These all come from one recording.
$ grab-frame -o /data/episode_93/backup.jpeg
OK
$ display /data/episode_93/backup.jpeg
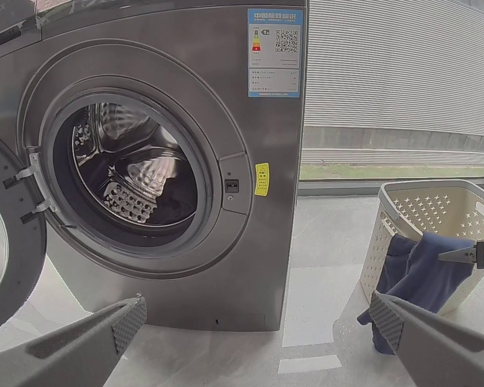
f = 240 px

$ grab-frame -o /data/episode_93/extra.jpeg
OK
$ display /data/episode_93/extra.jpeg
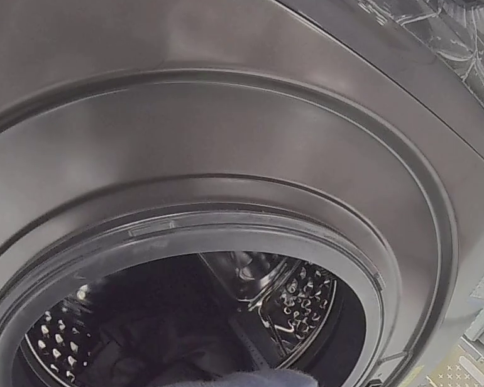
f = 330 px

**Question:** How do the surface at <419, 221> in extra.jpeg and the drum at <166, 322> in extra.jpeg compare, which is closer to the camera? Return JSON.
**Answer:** {"answer": "surface at <419, 221> in extra.jpeg"}

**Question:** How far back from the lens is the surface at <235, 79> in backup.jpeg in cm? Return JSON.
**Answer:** {"answer_cm": 28.5}

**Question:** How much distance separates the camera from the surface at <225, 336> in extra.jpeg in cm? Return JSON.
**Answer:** {"answer_cm": 41.2}

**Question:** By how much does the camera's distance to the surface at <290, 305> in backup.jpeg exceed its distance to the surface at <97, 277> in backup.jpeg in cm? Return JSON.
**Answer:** {"answer_cm": 16.1}

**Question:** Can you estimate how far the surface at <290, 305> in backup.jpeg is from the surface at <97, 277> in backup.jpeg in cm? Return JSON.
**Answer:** {"answer_cm": 54.0}

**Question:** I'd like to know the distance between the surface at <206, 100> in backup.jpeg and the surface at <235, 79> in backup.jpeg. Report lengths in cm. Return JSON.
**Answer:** {"answer_cm": 4.9}

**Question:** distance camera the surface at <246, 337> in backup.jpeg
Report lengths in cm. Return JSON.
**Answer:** {"answer_cm": 60.4}

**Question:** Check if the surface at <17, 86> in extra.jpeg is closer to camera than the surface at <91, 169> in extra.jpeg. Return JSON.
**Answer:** {"answer": true}

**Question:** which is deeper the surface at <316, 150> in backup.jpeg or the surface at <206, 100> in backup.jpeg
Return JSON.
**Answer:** {"answer": "surface at <316, 150> in backup.jpeg"}

